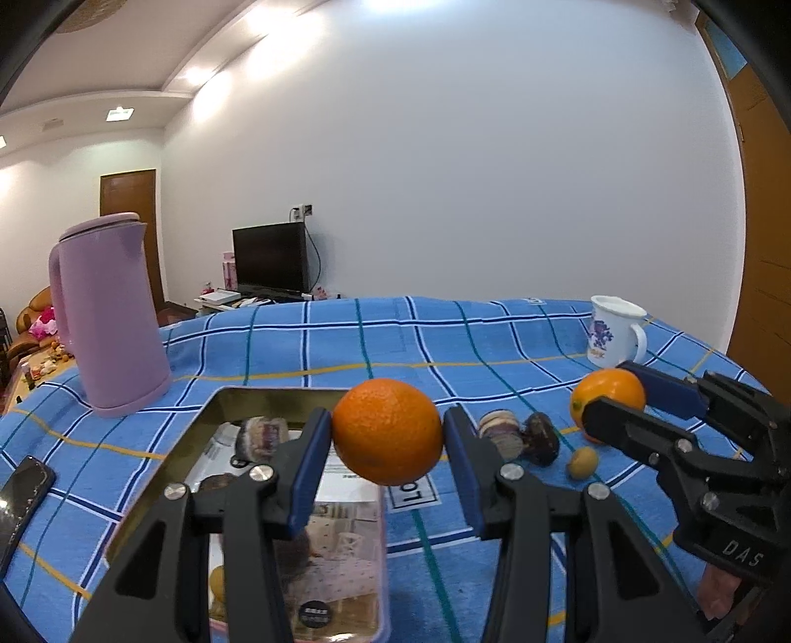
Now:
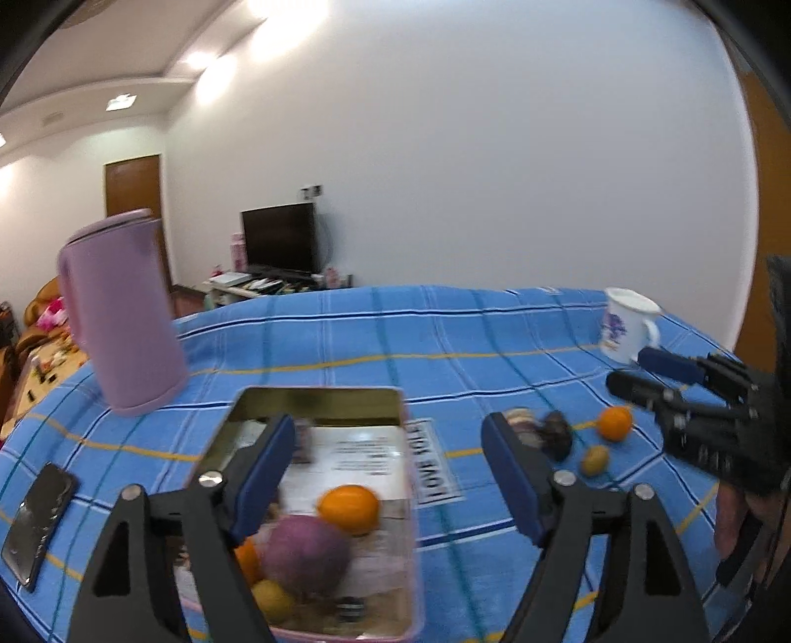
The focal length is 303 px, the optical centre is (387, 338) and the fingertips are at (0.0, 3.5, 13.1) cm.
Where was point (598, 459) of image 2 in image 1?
[585, 461]
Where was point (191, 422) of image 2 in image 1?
[168, 424]
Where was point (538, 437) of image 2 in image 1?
[520, 440]
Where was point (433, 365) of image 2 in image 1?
[415, 373]
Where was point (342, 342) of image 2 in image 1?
[323, 351]
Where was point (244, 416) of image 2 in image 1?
[222, 419]
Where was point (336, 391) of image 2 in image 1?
[311, 393]
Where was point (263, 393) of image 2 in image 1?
[240, 396]
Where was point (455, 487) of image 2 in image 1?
[432, 491]
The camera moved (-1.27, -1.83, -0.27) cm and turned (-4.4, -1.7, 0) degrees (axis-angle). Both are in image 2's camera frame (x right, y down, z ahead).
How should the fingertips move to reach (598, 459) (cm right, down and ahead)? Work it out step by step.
Match in image 1: (585, 461)
Lens distortion: too large to triangulate
Estimated depth ≈ 19.0 cm
Right of the camera ≈ 17.4 cm
Down from the camera ≈ 10.0 cm
Offset = (right, down, depth) - fingertips = (17.4, 10.0, 19.0) - (0.0, 3.5, 13.1) = (17.4, 6.5, 5.9) cm
Would closing now pinch that exact spot? no
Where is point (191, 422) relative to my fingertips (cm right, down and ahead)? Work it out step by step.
Match in image 1: (168, 424)
Lens distortion: too large to triangulate
Estimated depth ≈ 26.1 cm
Right of the camera ≈ -20.5 cm
Down from the camera ≈ 8.9 cm
Offset = (right, down, depth) - fingertips = (-20.5, 8.9, 26.1) - (0.0, 3.5, 13.1) = (-20.5, 5.4, 13.0) cm
Would closing now pinch that exact spot? no
